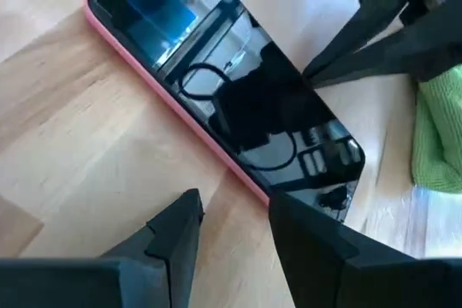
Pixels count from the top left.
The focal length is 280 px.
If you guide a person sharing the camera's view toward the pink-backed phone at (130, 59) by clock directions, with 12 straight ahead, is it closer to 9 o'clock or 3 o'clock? 9 o'clock
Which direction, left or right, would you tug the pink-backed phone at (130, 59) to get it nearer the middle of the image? right
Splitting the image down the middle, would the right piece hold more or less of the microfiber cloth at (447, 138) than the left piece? more
